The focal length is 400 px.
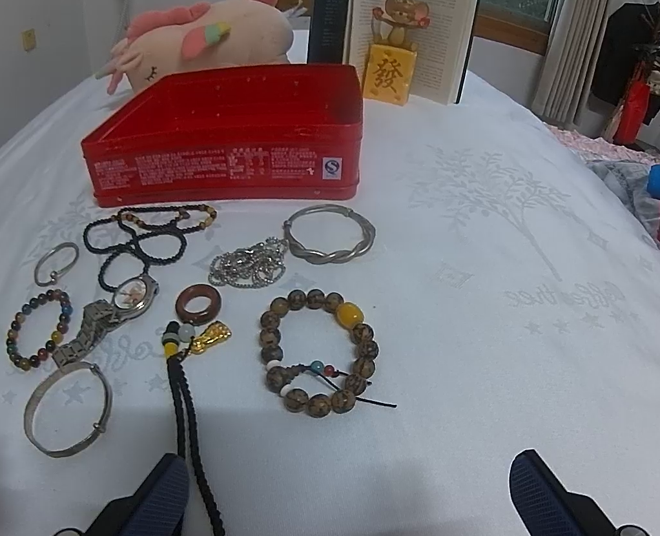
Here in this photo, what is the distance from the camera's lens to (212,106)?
1.610ft

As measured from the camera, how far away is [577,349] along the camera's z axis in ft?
0.725

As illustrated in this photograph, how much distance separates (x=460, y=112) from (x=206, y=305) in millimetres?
492

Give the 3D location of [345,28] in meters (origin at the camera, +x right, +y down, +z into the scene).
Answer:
(0.017, -0.335, 0.479)

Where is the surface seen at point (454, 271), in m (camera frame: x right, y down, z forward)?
(0.087, 0.001, 0.269)

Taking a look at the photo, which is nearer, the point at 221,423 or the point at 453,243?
the point at 221,423

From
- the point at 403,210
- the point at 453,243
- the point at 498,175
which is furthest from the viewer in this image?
the point at 498,175

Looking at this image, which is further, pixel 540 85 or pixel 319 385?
pixel 540 85

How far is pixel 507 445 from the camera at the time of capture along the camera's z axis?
0.172 metres

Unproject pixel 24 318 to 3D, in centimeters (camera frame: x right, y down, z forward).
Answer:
(-22.8, 2.5, 23.0)

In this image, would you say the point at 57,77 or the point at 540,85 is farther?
the point at 540,85

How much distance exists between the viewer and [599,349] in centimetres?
22.1

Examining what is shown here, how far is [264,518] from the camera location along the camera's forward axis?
0.473 feet

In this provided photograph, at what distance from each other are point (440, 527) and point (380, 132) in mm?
421

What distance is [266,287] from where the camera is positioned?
0.832 feet

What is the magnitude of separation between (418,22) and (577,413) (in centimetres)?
53.8

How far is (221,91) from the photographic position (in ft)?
1.568

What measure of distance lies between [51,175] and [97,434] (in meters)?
0.387

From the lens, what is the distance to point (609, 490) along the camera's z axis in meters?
0.148

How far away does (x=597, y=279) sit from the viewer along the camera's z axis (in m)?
0.277

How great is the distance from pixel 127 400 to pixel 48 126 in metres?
0.662

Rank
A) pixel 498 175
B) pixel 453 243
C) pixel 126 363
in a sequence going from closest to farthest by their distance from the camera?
pixel 126 363 < pixel 453 243 < pixel 498 175

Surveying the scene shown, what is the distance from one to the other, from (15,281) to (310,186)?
0.874ft
